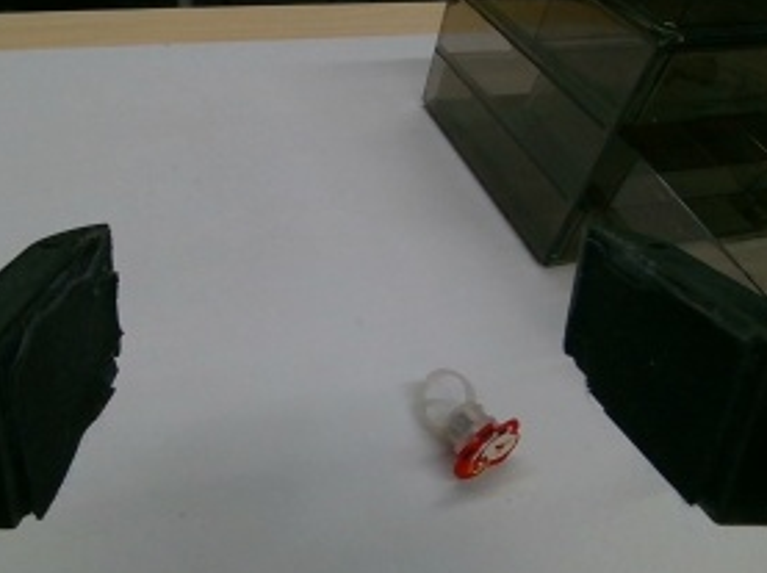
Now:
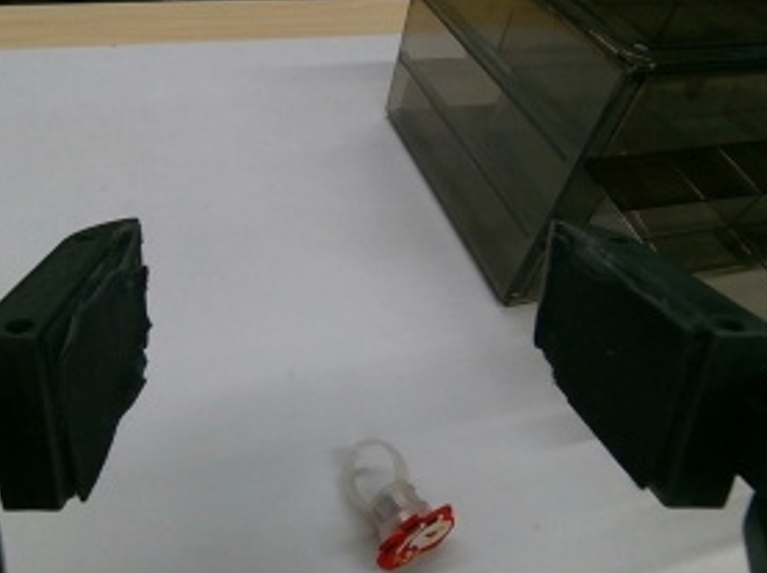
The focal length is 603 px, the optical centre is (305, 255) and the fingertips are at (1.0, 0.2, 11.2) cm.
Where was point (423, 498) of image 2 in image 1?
[490, 415]
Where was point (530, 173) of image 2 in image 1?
[568, 144]
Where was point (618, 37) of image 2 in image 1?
[649, 16]
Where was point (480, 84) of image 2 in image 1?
[516, 74]
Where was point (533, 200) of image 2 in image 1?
[571, 169]
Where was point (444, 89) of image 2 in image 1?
[482, 79]
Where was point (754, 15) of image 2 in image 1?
[763, 0]
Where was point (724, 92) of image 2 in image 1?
[741, 67]
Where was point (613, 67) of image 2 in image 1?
[646, 41]
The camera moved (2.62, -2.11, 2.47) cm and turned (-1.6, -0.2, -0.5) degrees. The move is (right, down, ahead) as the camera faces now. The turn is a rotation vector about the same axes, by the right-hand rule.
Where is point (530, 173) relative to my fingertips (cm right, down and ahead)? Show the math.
Match in image 1: (568, 144)
Lens distortion: small
With the camera's turn undone = (568, 144) rotated by (1.6, 0.2, 0.5) degrees = (573, 129)
Parallax in y = 129 - 173 = -44 px
Pixels from centre = 129 - 255 = -126 px
Depth = (focal length * move down - pixels from centre * move ahead) / parallax = (603 * (-2.11) - (-126) * 2.47) / (-44) = (-1272.33 - (-311.22)) / (-44) = -961.11 / (-44) = 21.8 cm
Right of the camera = (x - centre x) * depth / focal length = (530 - 305) * 21.8 / 603 = 8.1 cm
Down from the camera = (y - centre y) * depth / focal length = (173 - 255) * 21.8 / 603 = -3.0 cm
From the fingertips = (right, down, depth) - fingertips = (8.1, -3.0, 21.8) - (1.0, 0.2, 11.2) = (7.1, -3.2, 10.6) cm
Between the fingers? no
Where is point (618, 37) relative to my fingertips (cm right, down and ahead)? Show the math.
Match in image 1: (649, 16)
Lens distortion: small
With the camera's turn undone = (649, 16) rotated by (1.6, 0.2, 0.5) degrees = (658, -1)
Parallax in x = 658 - 618 = 40 px
Pixels from centre = 658 - 305 = 353 px
Depth = (focal length * move right - pixels from centre * move ahead) / parallax = (603 * 2.62 - 353 * 2.47) / 40 = (1579.86 - 871.91) / 40 = 707.95 / 40 = 17.7 cm
Right of the camera ~ 9.3 cm
Down from the camera ~ -6.5 cm
From the fingertips = (right, down, depth) - fingertips = (9.3, -6.5, 17.7) - (1.0, 0.2, 11.2) = (8.3, -6.7, 6.5) cm
Between the fingers? no
